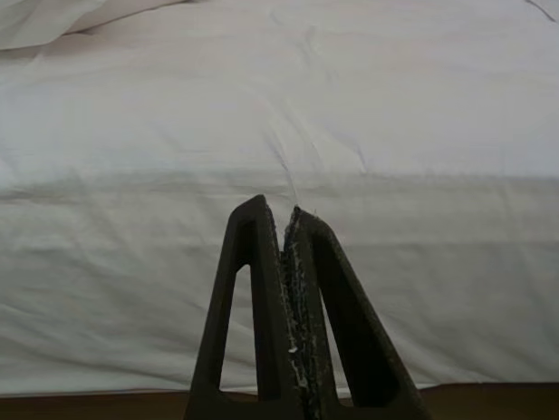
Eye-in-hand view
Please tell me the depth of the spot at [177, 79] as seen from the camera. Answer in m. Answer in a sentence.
The spot at [177, 79] lies at roughly 0.553 metres from the camera.
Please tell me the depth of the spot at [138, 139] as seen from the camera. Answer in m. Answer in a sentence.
The spot at [138, 139] lies at roughly 0.471 metres from the camera.
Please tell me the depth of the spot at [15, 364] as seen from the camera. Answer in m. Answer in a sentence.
The spot at [15, 364] lies at roughly 0.527 metres from the camera.
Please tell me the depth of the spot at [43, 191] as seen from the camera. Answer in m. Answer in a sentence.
The spot at [43, 191] lies at roughly 0.452 metres from the camera.
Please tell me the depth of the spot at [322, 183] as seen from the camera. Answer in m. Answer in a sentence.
The spot at [322, 183] lies at roughly 0.463 metres from the camera.
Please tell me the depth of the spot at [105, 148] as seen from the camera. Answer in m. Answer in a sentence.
The spot at [105, 148] lies at roughly 0.465 metres from the camera.
